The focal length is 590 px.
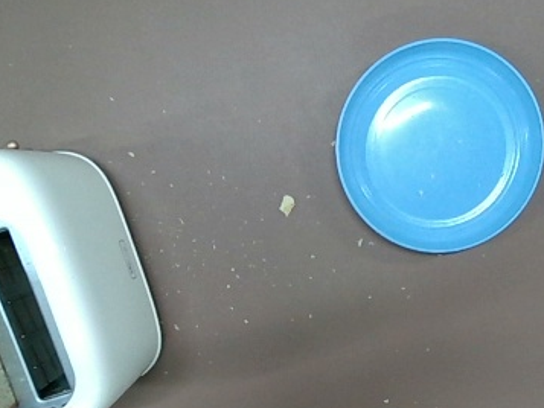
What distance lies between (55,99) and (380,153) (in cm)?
31.4

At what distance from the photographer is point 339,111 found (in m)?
0.580

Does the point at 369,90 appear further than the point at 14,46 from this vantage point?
No

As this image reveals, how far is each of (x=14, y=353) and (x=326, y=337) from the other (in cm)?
28.4

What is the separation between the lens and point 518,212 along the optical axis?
1.808ft

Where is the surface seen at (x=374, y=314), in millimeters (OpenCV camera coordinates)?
(103, 112, 584)

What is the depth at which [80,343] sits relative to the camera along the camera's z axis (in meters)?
0.440

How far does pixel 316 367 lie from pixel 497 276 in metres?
0.206

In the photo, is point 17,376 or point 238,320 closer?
point 17,376

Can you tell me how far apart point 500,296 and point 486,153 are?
0.475 ft

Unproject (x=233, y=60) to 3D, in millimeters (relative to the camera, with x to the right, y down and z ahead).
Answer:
(-35, -136, 585)

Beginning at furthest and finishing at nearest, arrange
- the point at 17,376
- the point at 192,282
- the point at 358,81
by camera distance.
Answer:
the point at 192,282 → the point at 358,81 → the point at 17,376

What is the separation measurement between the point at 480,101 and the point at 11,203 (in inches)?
16.27

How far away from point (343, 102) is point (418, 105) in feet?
0.235

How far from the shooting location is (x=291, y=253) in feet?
1.927

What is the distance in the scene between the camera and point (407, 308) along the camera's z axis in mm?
581

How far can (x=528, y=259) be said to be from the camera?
571 mm

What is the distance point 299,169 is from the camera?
0.584 m

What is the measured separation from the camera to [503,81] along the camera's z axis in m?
0.551

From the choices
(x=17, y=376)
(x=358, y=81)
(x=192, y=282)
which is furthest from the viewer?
(x=192, y=282)

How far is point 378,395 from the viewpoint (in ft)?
1.922

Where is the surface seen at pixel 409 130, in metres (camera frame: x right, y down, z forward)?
(0.132, -0.070, 0.566)

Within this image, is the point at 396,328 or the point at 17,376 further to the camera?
the point at 396,328
